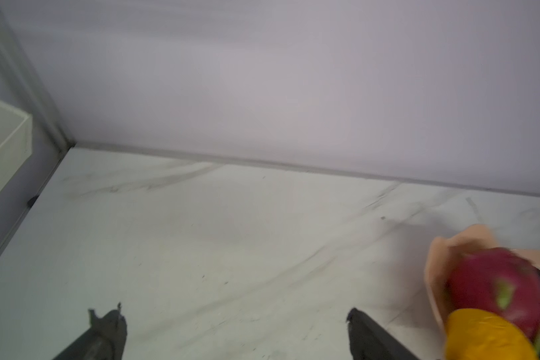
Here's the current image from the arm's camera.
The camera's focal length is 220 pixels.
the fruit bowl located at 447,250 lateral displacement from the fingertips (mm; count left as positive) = -320
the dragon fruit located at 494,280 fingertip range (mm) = 384
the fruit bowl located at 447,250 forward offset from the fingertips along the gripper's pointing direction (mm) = 211
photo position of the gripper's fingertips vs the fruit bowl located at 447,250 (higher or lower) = lower
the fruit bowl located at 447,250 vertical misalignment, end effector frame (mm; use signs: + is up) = -137
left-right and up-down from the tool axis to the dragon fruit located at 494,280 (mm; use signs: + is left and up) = [-328, -133]
